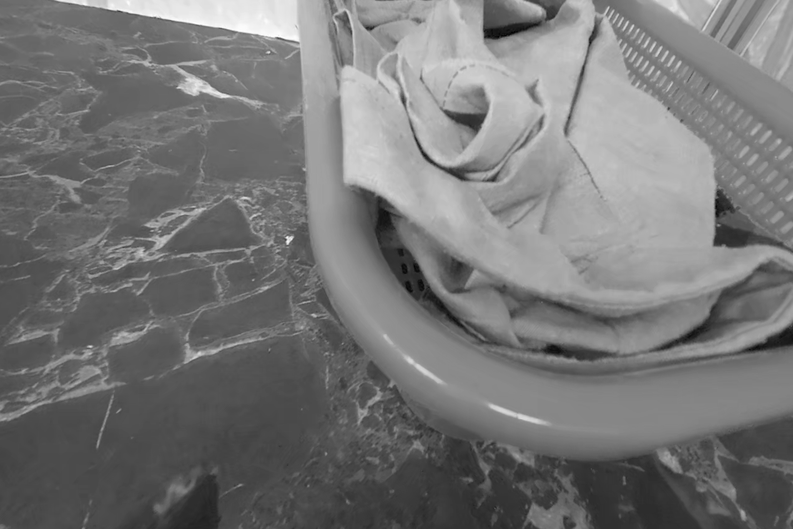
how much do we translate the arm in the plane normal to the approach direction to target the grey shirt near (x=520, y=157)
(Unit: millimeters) right: 36, up: 46
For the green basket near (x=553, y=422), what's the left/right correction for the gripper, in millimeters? right: 28
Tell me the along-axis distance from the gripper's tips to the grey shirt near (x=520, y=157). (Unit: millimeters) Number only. 83
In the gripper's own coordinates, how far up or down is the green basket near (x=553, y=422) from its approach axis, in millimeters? up: 18
